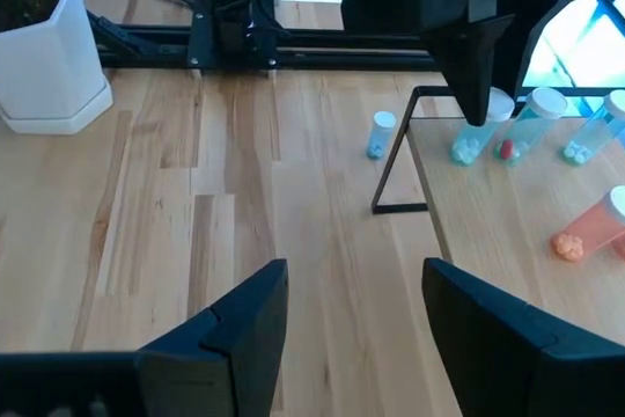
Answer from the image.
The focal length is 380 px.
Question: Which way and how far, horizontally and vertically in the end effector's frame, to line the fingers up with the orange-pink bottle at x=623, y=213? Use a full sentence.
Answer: In the gripper's frame, pointing the fingers straight at the orange-pink bottle at x=623, y=213 calls for a shift of 0.162 m to the right and 0.023 m down.

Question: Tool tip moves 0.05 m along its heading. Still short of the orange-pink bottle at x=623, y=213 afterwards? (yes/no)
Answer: Yes

